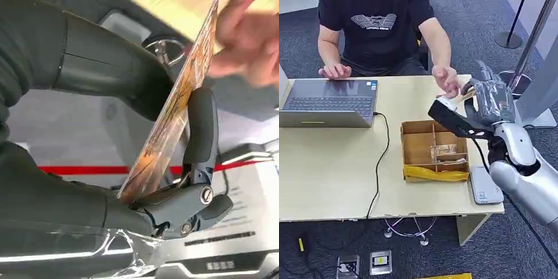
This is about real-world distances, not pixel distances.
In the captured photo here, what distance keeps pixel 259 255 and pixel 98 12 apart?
15.012 feet

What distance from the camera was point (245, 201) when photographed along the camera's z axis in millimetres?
4449

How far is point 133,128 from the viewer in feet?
4.062

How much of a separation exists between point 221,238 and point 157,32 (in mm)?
4350

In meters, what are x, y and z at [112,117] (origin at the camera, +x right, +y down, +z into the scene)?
(-0.130, -0.110, 1.316)

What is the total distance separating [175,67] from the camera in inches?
78.83

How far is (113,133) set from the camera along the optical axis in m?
1.300

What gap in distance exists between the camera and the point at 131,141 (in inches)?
47.09

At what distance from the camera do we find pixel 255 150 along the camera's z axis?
4.764 m

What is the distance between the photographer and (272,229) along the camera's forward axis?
161.23 inches

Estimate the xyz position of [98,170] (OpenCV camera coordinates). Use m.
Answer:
(-0.170, 0.134, 1.123)

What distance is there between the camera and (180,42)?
1674 millimetres

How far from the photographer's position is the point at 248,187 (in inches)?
174.76

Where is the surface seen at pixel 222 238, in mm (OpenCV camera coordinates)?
(1618, 1944, 4703)
